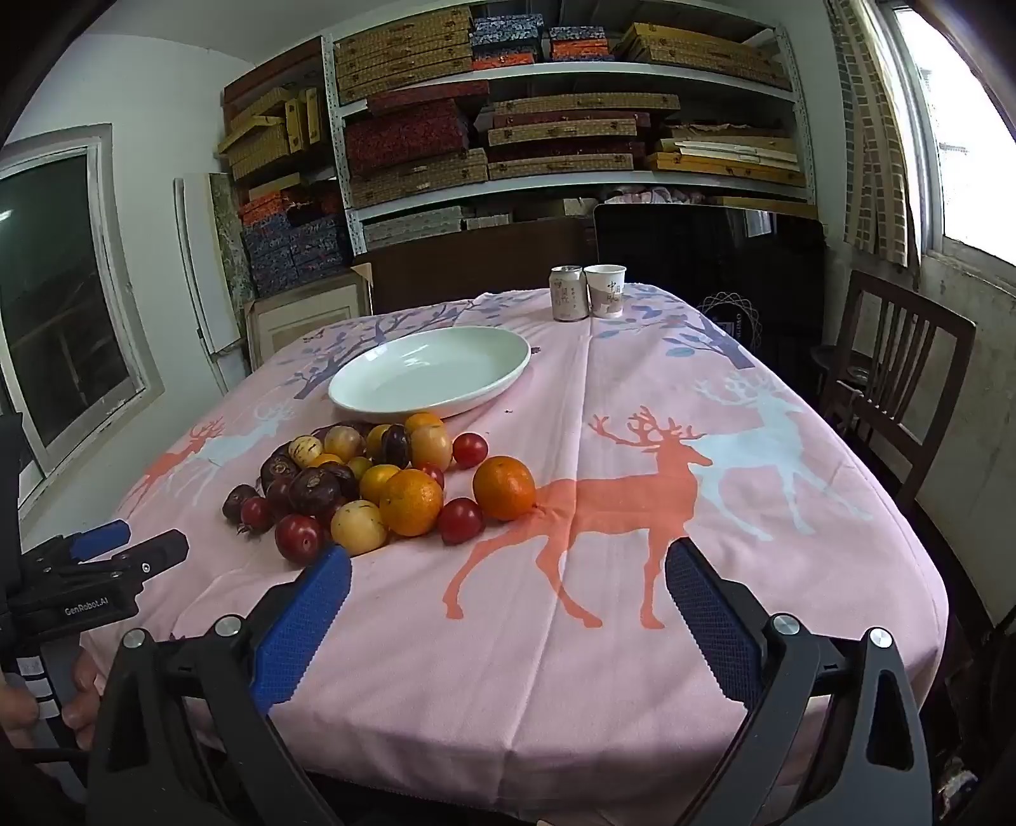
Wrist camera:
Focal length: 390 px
bigger irl: the big orange seen at (502,483) or the red tomato seen at (460,520)?
big orange

To bring the white bowl seen at (446,371) to the paper cup, should the robot move it toward the left or the right side of the image?
right

Which vertical direction in the frame gets the pink deer-print cloth seen at (527,669) over to the white bowl seen at (446,371)?
up

If the gripper picked up the pink deer-print cloth seen at (527,669), would it bring it closer to the camera or farther from the camera to place it at the paper cup?
farther

To get the paper cup onto the big orange seen at (502,483), is the required image direction down or up?
down

Which vertical direction in the image is the pink deer-print cloth seen at (527,669) from the red tomato seen at (460,520)? Answer up or down.
down

